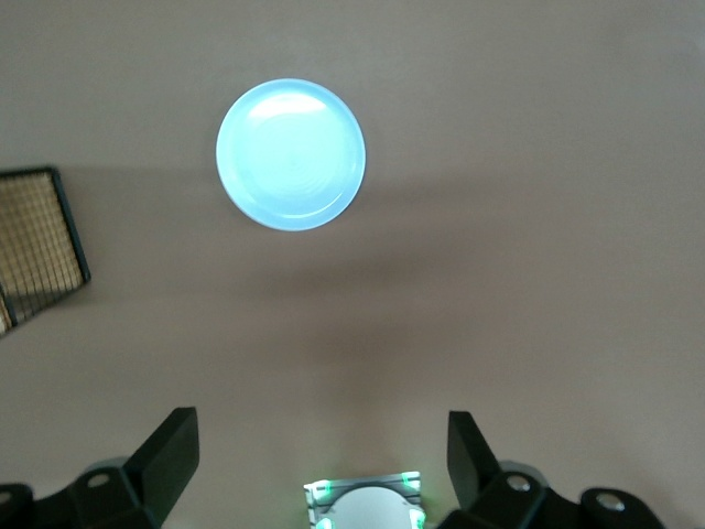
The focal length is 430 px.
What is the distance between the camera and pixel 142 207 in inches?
22.12

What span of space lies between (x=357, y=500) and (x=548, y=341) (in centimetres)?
40.2

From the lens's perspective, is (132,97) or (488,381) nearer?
(132,97)

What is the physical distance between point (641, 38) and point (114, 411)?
90.4 cm

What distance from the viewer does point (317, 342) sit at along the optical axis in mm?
638

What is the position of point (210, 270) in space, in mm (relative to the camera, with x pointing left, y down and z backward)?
(201, 6, -595)

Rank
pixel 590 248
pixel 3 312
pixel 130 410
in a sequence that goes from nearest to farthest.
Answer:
pixel 3 312 → pixel 590 248 → pixel 130 410

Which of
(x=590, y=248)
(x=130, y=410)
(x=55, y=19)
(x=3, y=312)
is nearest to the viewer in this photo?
(x=3, y=312)

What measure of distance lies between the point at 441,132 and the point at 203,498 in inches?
27.61

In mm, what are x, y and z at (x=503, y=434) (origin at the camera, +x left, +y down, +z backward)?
(-250, 284, -713)

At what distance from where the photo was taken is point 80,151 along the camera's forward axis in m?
0.54

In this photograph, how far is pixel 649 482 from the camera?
76.5cm

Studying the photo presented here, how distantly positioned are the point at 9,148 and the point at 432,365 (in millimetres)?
643

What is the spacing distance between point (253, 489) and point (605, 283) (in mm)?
658

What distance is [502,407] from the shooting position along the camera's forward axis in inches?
27.34

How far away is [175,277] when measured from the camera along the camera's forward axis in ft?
1.95

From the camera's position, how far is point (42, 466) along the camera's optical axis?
2.239ft

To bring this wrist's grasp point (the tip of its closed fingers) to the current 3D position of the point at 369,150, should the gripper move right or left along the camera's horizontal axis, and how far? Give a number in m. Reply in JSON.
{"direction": "right", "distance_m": 0.029}

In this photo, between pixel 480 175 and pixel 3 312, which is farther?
pixel 480 175

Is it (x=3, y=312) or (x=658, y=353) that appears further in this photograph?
(x=658, y=353)

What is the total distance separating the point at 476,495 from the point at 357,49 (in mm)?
518

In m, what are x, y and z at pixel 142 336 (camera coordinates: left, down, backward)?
(0.311, 0.103, -0.620)

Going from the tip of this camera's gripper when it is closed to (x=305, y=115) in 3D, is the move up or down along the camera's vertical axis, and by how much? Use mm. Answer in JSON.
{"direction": "up", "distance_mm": 249}

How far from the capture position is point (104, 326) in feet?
2.01

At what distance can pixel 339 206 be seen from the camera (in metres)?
0.56

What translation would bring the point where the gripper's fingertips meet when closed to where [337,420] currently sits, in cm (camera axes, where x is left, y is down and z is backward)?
(1.8, 18.8, -52.1)

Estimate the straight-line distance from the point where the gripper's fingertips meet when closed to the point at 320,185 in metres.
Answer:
0.43
